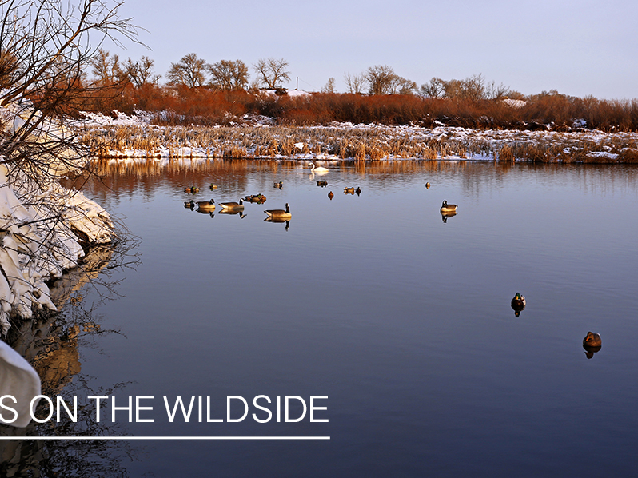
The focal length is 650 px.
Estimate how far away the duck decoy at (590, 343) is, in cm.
804.7
